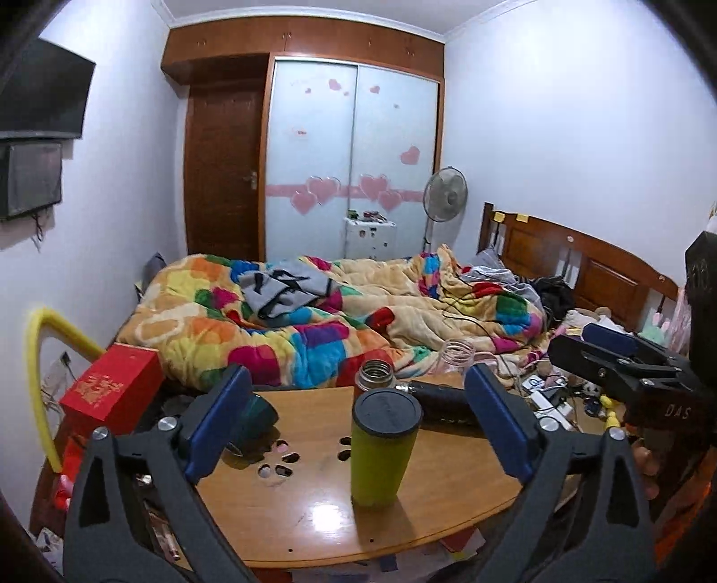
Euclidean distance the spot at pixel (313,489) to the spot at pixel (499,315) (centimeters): 85
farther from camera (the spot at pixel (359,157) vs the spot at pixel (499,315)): spot at pixel (359,157)
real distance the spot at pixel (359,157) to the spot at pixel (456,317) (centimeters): 172
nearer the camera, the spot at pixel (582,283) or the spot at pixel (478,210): spot at pixel (582,283)
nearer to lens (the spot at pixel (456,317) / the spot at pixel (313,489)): spot at pixel (313,489)
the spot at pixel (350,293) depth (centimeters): 100
